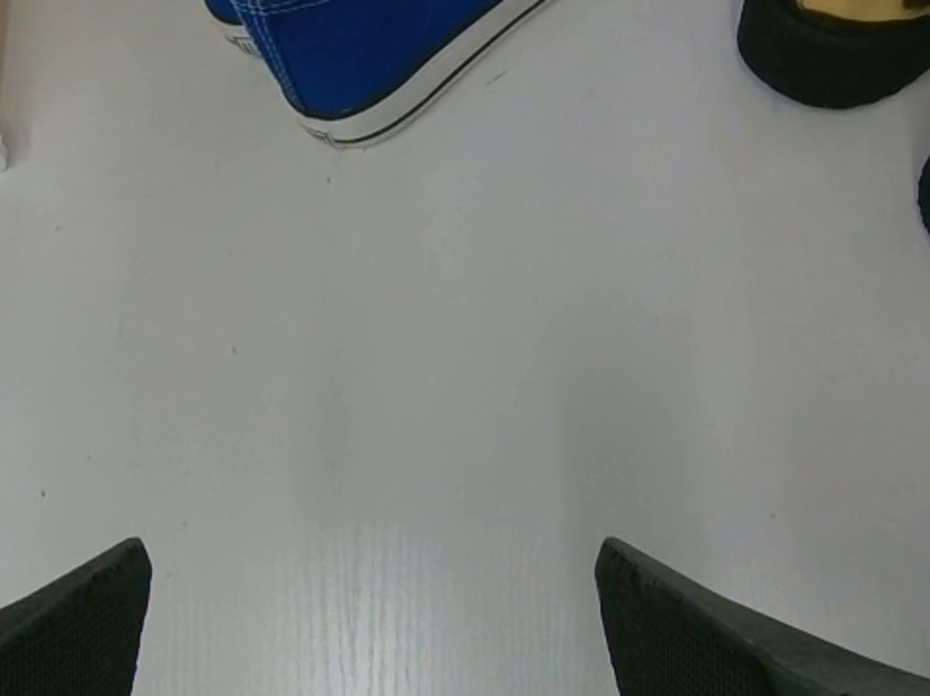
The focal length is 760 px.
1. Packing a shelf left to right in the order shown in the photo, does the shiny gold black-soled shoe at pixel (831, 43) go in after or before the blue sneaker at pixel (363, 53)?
After.
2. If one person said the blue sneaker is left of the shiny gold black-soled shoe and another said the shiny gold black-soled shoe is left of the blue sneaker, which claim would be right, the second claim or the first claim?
The first claim.
